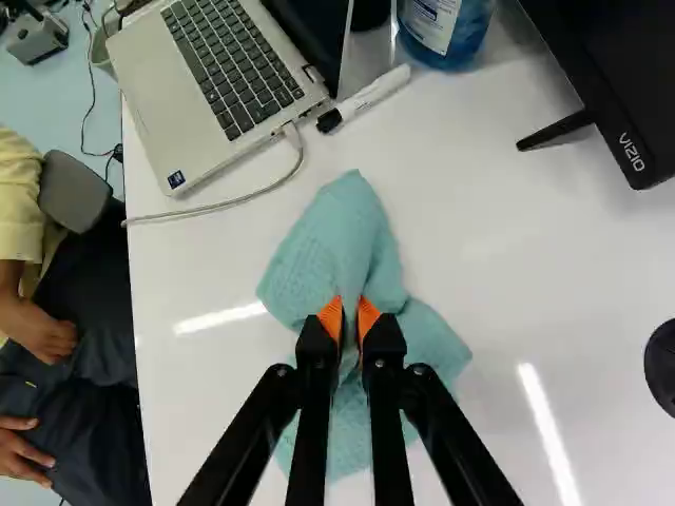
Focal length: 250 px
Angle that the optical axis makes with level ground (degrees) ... 73
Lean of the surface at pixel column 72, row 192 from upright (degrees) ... 89
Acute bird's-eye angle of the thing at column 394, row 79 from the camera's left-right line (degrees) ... 31
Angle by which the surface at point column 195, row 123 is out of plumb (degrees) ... 89
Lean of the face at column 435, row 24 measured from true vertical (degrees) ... 1
